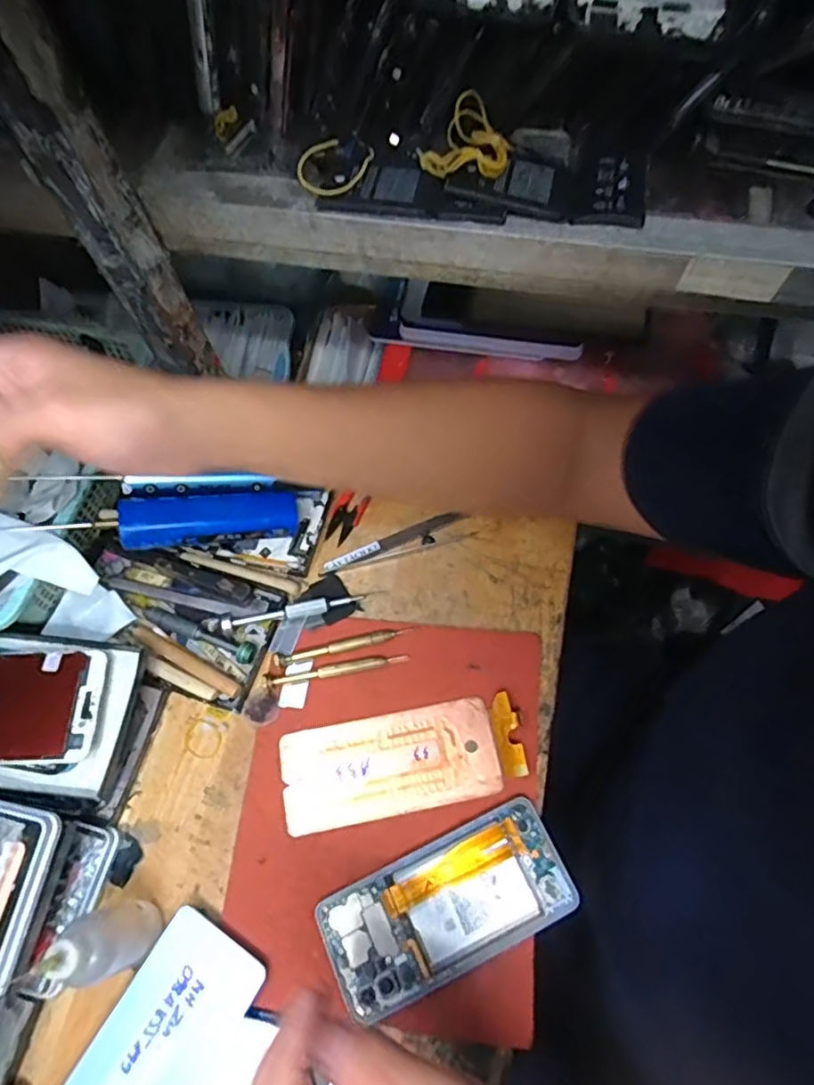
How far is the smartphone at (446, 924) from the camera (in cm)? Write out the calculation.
Opposite edges: (334, 975), (559, 854)
Physical span across the line of sight ≈ 16.6 cm
Span in the image = √((559 - 334)² + (975 - 854)²) = 255 px
Focal length ≈ 600 px
Depth = focal length · physical span / span in the image = 600 · 16.6 / 255 = 39.1 cm
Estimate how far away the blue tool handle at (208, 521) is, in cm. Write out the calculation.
Opposite edges: (117, 526), (299, 517)
Physical span across the line of sight ≈ 14.3 cm
Span in the image = √((299 - 117)² + (526 - 517)²) = 182 px
Depth = focal length · physical span / span in the image = 600 · 14.3 / 182 = 47.1 cm
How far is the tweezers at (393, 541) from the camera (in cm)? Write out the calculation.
Opposite edges: (321, 572), (463, 519)
Physical span across the line of sight ≈ 12.8 cm
Span in the image = √((463 - 321)² + (572 - 519)²) = 152 px
Depth = focal length · physical span / span in the image = 600 · 12.8 / 152 = 50.5 cm
